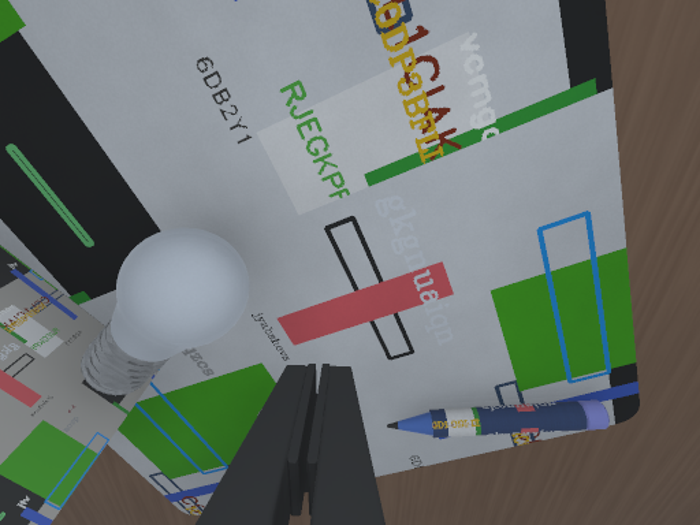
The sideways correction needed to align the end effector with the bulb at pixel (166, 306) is 1.8 inches left.
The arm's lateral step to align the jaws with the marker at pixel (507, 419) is 3.2 inches right.
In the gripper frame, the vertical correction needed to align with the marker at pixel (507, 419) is 2.2 inches down.
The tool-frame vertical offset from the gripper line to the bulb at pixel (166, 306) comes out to 0.8 inches up.
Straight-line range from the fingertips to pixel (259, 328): 2.6 inches.
